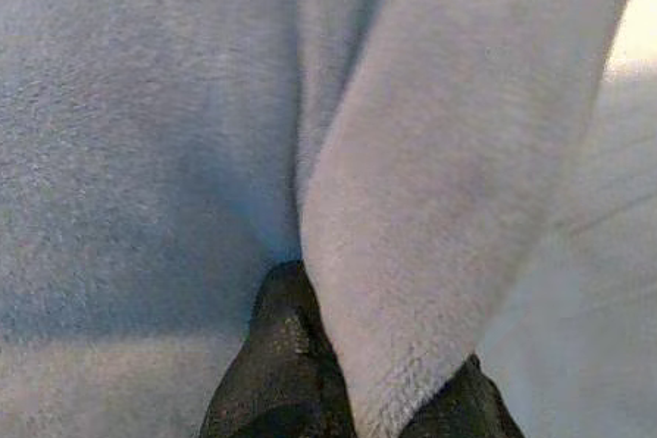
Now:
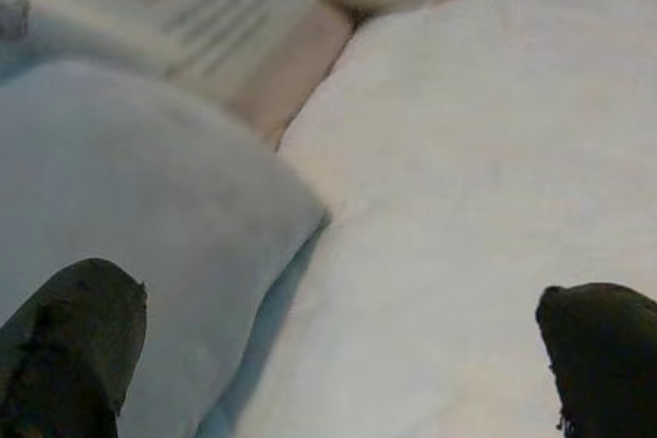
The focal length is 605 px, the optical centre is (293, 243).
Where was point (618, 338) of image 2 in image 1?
on the gripper
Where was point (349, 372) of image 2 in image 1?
hidden
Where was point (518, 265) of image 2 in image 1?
hidden
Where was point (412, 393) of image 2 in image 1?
hidden
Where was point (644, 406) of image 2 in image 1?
on the gripper
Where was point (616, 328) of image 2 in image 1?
on the gripper
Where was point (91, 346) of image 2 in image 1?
on the gripper
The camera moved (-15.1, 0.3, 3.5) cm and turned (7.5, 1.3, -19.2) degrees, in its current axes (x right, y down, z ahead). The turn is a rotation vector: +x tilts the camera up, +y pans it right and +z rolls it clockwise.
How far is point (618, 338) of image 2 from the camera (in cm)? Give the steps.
Same point in image 1: it moves with the camera, so can't triangulate
Depth ≈ 8.2 cm
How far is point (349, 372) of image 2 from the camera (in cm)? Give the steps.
Same point in image 1: hidden, so can't triangulate
Depth ≈ 34.6 cm
